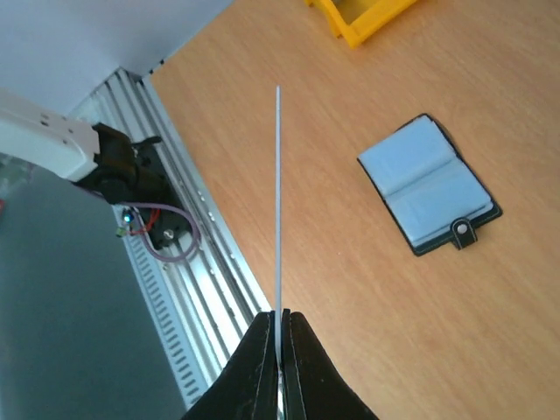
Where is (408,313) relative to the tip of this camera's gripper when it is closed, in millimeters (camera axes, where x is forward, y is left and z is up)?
(289, -146, -85)

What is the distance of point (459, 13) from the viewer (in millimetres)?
457

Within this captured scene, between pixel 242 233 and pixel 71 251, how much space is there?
1.140ft

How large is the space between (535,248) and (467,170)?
105mm

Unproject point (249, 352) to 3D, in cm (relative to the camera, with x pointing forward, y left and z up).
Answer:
(6.8, 0.5, -2.9)

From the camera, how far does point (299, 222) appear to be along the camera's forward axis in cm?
46.5

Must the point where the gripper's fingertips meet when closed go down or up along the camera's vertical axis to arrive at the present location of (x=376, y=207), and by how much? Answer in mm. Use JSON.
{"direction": "up", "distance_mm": 33}

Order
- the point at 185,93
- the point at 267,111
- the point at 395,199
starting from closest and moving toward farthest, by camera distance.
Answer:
1. the point at 395,199
2. the point at 267,111
3. the point at 185,93

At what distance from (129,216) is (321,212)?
31.7cm

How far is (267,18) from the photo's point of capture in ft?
1.938

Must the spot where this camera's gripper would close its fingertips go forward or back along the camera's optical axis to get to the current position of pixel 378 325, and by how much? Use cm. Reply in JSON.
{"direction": "forward", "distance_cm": 29.7}

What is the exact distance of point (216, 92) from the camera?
1.931 feet

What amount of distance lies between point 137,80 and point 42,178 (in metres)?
0.285

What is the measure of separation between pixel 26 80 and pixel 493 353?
0.846 metres

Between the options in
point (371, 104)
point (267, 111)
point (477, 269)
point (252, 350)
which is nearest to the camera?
point (252, 350)

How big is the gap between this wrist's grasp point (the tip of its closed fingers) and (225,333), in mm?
400

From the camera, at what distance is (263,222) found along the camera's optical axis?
486 millimetres

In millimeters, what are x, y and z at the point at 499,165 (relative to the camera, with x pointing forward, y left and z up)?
(389, -253, 48)

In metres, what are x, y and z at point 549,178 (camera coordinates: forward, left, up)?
(0.367, -0.293, 0.031)

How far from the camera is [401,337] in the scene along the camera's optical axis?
38.0 centimetres

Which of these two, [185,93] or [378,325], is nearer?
[378,325]

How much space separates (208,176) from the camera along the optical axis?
1.790ft

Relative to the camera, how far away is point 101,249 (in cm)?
58.8

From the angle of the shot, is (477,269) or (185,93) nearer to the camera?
(477,269)

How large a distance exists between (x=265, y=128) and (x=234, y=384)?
0.495m

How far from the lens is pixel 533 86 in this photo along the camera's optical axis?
1.305 feet
